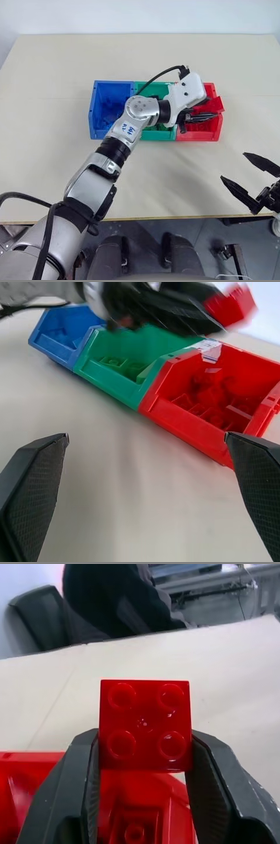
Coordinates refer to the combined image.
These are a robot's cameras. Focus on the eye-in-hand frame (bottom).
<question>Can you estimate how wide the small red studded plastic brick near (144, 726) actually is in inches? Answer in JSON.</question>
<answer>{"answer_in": 1.3}</answer>
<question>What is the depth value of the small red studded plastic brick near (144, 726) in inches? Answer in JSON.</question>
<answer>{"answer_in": 3.6}</answer>
